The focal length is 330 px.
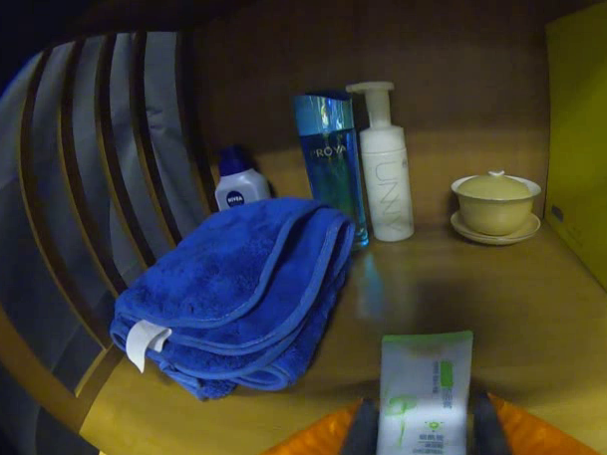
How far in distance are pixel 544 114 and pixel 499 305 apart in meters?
0.23

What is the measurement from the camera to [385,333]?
7.91 inches

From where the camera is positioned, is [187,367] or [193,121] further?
[193,121]

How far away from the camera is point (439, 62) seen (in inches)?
10.56

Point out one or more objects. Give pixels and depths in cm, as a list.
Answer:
- folded blue towel [237,294]: 19.2 cm
- wooden bench [576,352]: 12.6 cm
- white pump bottle [386,166]: 29.3 cm
- small blue-capped bottle [240,181]: 36.0 cm
- tall blue box [331,158]: 28.6 cm

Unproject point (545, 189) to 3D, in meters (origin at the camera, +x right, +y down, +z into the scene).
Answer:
(0.253, -0.058, 0.281)

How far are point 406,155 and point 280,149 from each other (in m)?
0.14

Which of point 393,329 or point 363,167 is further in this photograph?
point 363,167

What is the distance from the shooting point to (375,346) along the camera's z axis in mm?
192

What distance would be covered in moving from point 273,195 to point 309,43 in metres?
0.21

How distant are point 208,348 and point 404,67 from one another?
1.045ft

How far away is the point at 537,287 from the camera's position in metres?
0.20

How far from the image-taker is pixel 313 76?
318mm

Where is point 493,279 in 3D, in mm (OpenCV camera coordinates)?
(148, 45, 221)

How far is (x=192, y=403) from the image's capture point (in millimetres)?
185

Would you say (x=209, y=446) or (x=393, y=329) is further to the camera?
(x=393, y=329)

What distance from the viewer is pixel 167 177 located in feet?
1.13

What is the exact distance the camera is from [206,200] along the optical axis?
1.320 feet
